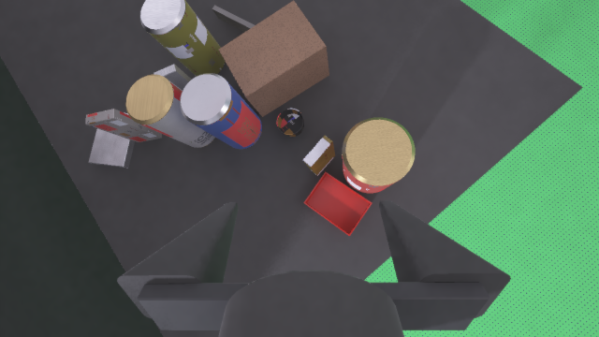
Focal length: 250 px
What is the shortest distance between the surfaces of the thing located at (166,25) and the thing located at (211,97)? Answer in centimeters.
8.0
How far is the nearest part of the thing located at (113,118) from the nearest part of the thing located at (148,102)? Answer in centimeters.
4.1
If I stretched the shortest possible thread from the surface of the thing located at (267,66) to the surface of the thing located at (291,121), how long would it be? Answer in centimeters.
1.9
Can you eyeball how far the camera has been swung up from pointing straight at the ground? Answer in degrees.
14
